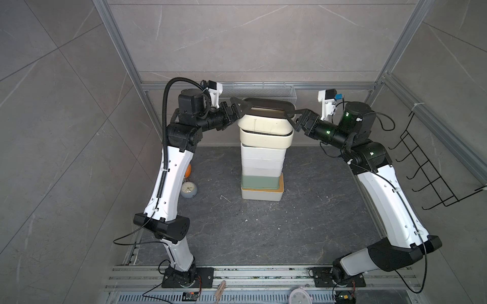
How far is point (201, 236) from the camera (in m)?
0.865
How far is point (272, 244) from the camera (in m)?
0.839
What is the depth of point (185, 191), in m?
0.966
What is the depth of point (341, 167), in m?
1.130
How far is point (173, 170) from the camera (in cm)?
44.9
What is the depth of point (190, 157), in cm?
47.8
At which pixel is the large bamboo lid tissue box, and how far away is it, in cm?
(265, 194), 93.2 cm
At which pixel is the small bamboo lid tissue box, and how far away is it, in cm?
(253, 171), 82.7 cm
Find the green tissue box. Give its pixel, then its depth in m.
(247, 181), 0.885 m
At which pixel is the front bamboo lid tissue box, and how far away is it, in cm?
(248, 163), 78.1 cm
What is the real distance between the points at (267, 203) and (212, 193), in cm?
30.0
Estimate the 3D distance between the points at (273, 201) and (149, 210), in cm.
64.8
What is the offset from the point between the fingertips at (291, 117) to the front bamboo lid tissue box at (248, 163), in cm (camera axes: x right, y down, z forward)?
-13.9, 15.5, 17.5
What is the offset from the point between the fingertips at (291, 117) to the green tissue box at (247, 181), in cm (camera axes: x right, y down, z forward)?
-14.1, 24.2, 27.9
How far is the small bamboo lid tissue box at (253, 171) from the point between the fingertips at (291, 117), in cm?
31.4
